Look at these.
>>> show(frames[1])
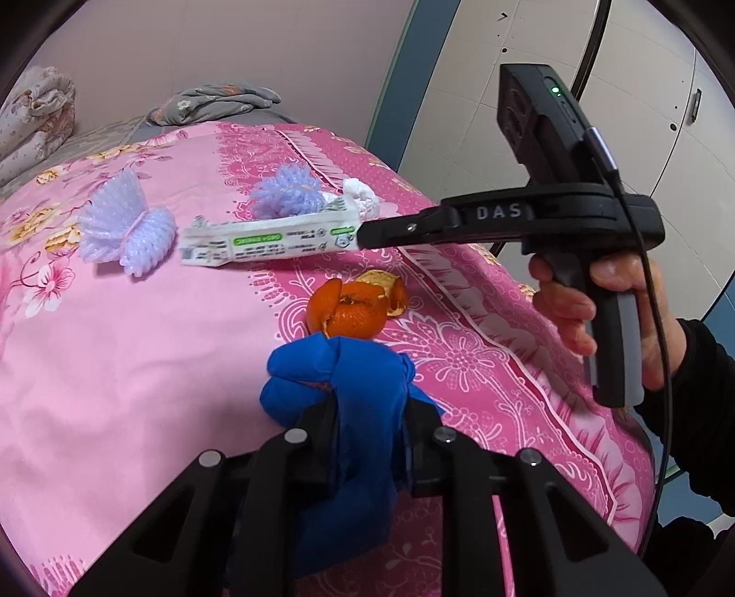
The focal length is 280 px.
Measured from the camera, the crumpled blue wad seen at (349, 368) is four inches away.
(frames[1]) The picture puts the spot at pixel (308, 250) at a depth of seven inches.
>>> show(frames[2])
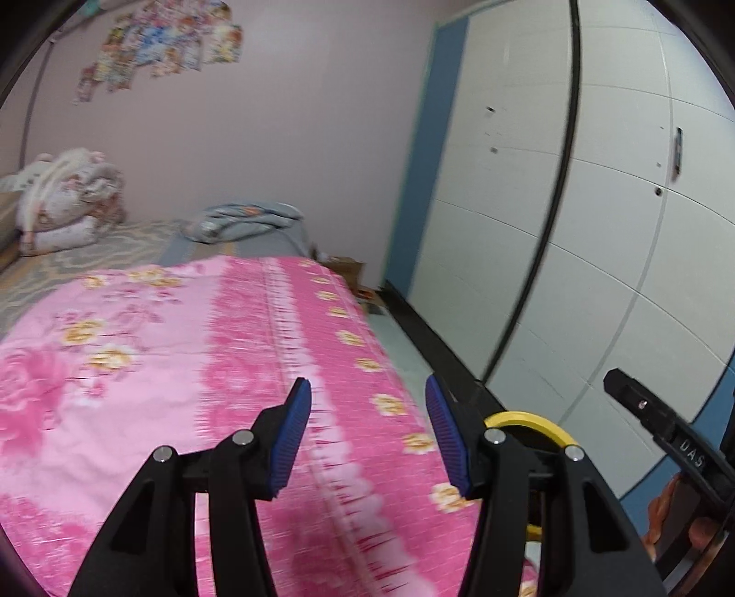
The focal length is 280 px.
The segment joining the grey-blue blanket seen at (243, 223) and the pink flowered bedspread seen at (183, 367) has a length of thirty-seven inches.
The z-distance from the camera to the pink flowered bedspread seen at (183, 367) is fourteen inches.
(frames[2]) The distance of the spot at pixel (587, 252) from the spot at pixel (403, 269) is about forty-six inches.
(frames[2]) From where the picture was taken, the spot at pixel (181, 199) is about fifty-two inches away.
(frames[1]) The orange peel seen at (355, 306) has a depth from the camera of six inches.
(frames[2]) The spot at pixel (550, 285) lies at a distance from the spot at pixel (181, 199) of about seventy-four inches.
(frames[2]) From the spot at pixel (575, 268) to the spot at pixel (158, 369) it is forty-two inches.
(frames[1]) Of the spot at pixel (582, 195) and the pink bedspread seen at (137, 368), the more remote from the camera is the pink bedspread seen at (137, 368).
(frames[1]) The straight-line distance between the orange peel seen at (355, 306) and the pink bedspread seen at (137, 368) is five inches.
